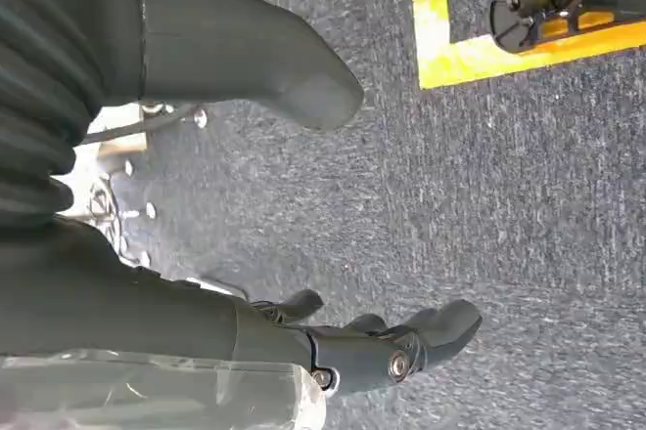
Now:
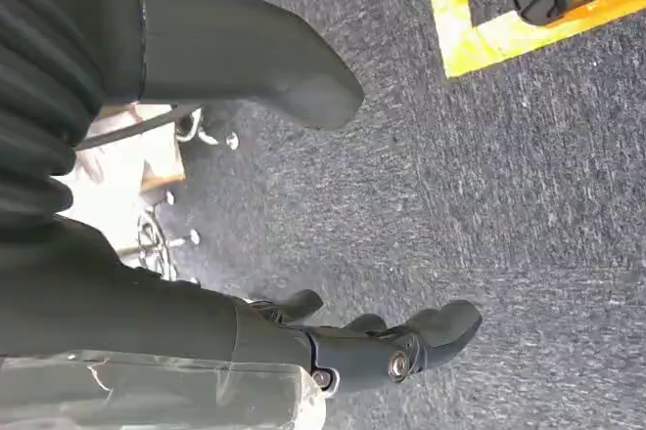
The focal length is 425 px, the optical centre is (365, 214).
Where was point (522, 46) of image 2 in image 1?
[493, 69]
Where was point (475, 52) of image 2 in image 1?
[449, 68]
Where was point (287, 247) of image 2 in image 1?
[245, 233]
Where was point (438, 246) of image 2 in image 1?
[394, 249]
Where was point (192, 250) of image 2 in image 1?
[146, 224]
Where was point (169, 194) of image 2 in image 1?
[128, 165]
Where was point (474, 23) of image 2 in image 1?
[452, 40]
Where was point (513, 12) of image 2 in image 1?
[489, 35]
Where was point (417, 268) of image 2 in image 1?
[371, 268]
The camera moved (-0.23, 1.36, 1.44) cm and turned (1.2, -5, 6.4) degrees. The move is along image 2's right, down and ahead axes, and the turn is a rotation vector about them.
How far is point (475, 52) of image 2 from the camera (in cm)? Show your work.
Same point in image 1: (449, 68)
Lens distortion: small
Corrected for the turn = (449, 68) rotated by (-1.2, 5, -6.4) degrees = (471, 65)
Parallax in y = 65 - 52 = 13 px
Pixels from centre = 65 - 214 = -149 px
Depth = (focal length * move down - pixels from centre * move ahead) / parallax = (425 * 1.36 - (-149) * 1.44) / 13 = (578 - (-214.56)) / 13 = 792.56 / 13 = 61.0 cm
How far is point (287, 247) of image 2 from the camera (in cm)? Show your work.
Same point in image 1: (245, 233)
Lens distortion: small
Corrected for the turn = (245, 233) rotated by (-1.2, 5, -6.4) degrees = (287, 252)
Parallax in y = 252 - 247 = 5 px, too small to triangulate
Estimated depth ≈ 99.6 cm
